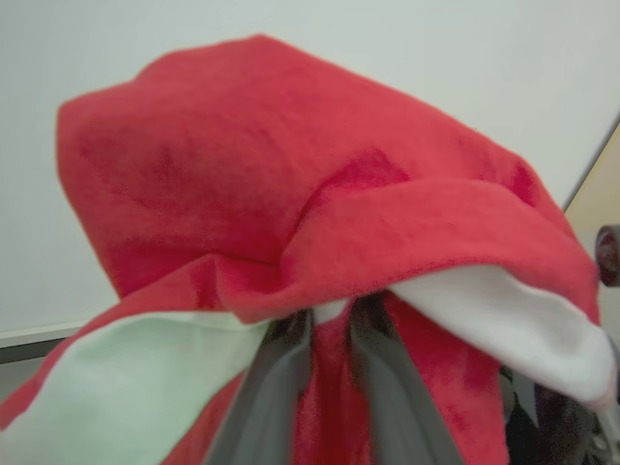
**Question:** Estimate how far from the lens the point at column 28, row 85 is. Give it in mm.
**Answer:** 490 millimeters.

**Question:** Are the camera and the point at column 1, row 164 separated by more than 700 millimeters? (yes/no)
**Answer:** No.

**Question:** Kindly provide the distance between the point at column 31, row 161 and the point at column 1, row 164. Give it in mm.
**Answer:** 36 millimeters.

**Question:** How far away from the viewer does the point at column 31, row 161 sit, in mm?
**Answer:** 533 millimeters.

**Question:** From where this photo was taken, how far away is the point at column 19, row 142, in mm?
**Answer:** 515 millimeters.

**Question:** Range to the point at column 40, row 104, in mm?
**Answer:** 508 millimeters.

**Question:** Based on this photo, what's the distance between the point at column 37, row 119 and the point at column 19, row 142, in mm?
**Answer:** 42 millimeters.

